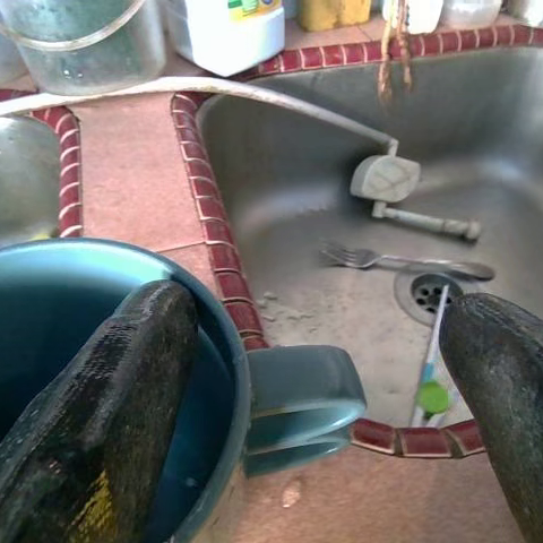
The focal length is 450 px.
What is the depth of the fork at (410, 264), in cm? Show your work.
Real size ≈ 17.4 cm
Edge pixels: (320, 251), (493, 276)
Size in the image = √((493 − 320)² + (276 − 251)²) = 175 px
Distance = focal length × real size / size in the image = 450 × 17.4 / 175 = 44.7 cm
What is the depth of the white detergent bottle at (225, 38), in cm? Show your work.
Real size ≈ 9.2 cm
Edge pixels: (171, 38), (283, 38)
Size in the image = 283 − 171 = 112 px
Distance = focal length × real size / size in the image = 450 × 9.2 / 112 = 37.0 cm
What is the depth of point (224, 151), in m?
0.40
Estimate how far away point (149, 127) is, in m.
0.32
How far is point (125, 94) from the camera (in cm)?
33.4
